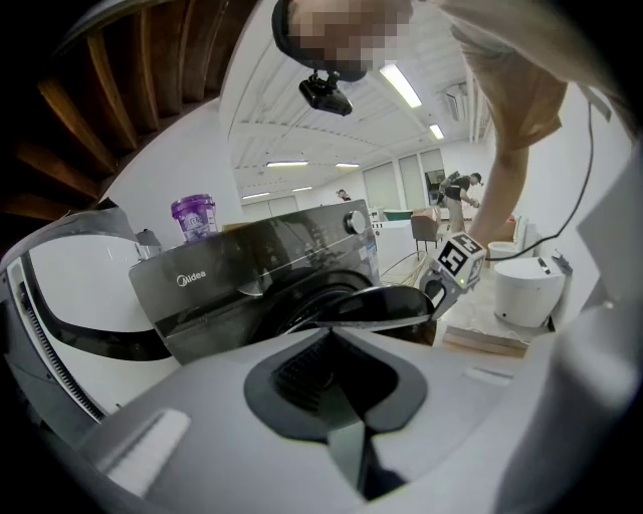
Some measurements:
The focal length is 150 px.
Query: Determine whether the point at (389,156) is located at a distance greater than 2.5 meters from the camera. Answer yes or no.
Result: yes
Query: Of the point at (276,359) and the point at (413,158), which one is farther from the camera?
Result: The point at (413,158) is farther.
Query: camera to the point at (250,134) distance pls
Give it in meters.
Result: About 2.07 meters.
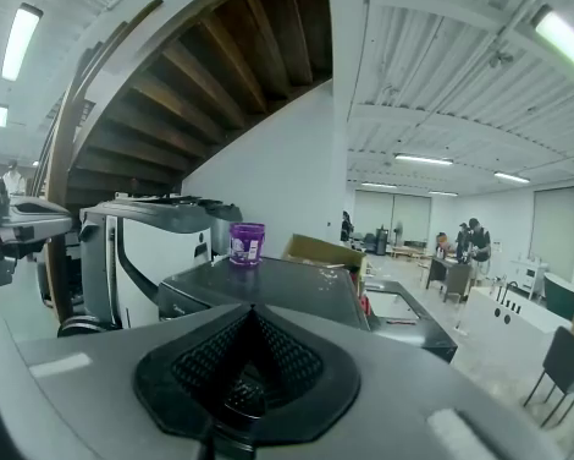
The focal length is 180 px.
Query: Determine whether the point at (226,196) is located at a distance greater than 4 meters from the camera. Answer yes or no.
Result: no
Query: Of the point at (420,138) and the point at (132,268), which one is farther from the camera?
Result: The point at (420,138) is farther.
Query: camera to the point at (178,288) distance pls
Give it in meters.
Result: About 0.46 meters.
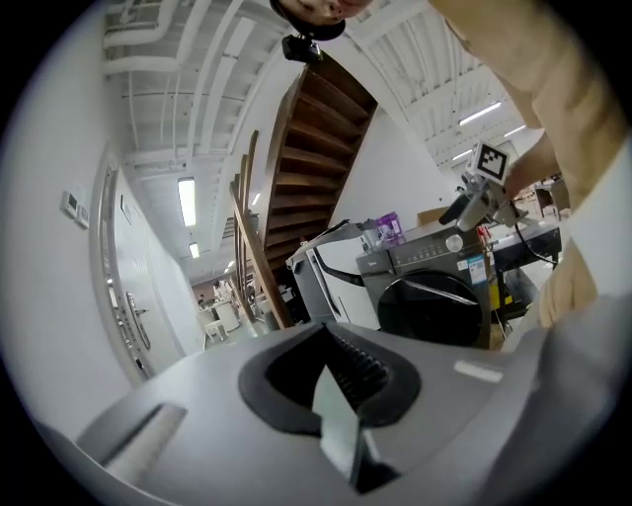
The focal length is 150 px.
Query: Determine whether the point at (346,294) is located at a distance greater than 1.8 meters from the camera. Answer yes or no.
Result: no
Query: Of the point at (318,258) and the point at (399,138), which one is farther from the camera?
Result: The point at (399,138) is farther.
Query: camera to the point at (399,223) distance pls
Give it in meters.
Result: About 0.95 meters.
